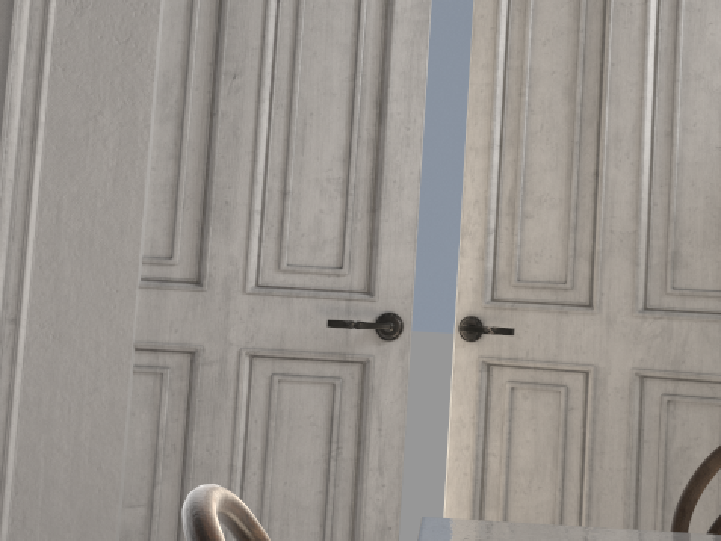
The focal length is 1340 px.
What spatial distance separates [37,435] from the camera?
3.90 metres

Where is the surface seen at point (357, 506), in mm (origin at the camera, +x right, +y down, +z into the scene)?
(-5, 664, 3861)

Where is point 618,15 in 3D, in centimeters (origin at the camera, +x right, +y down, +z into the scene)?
(79, -78, 403)

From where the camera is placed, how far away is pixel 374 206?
3.88m

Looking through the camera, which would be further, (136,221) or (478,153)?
(478,153)

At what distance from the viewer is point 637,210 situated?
3973 mm

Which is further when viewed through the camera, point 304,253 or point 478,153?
point 478,153

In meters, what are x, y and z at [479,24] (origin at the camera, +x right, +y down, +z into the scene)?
(0.38, -0.79, 4.24)

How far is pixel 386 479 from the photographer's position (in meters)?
3.84

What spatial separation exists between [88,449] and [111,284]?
1.52 feet

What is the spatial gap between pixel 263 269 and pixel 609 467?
1174 mm

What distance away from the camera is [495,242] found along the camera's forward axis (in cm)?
420

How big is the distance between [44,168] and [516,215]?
4.66 ft

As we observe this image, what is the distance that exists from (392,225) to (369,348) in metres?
0.35

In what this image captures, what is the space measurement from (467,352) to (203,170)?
100 cm

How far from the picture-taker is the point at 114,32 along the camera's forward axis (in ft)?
12.8

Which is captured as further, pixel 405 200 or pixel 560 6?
pixel 560 6

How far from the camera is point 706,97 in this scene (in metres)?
3.91

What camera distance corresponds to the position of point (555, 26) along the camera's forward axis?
13.6ft

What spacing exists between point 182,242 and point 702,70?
1.62 meters

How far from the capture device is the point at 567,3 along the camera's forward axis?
13.5ft
